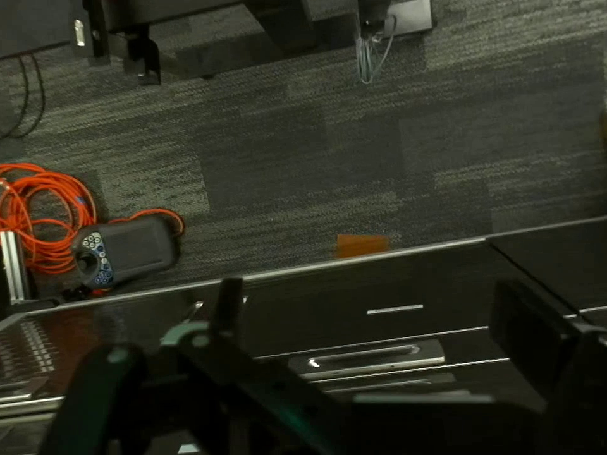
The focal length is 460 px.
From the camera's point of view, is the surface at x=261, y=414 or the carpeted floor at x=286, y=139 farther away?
carpeted floor at x=286, y=139
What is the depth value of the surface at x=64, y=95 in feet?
4.1
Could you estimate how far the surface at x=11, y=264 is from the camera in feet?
4.2
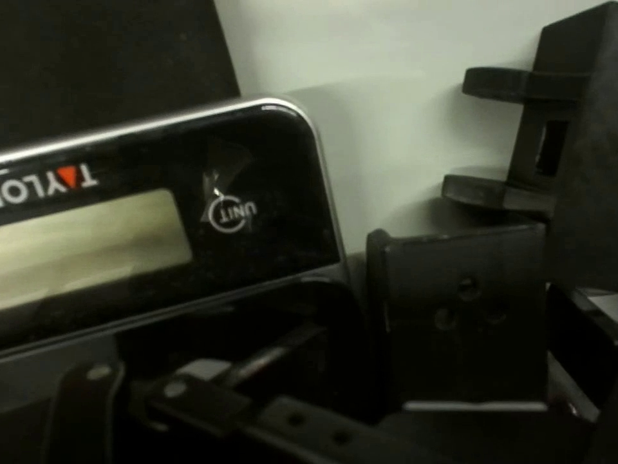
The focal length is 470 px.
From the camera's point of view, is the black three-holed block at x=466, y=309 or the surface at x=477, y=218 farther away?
surface at x=477, y=218
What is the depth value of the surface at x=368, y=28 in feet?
0.5
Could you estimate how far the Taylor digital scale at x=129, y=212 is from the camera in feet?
0.4
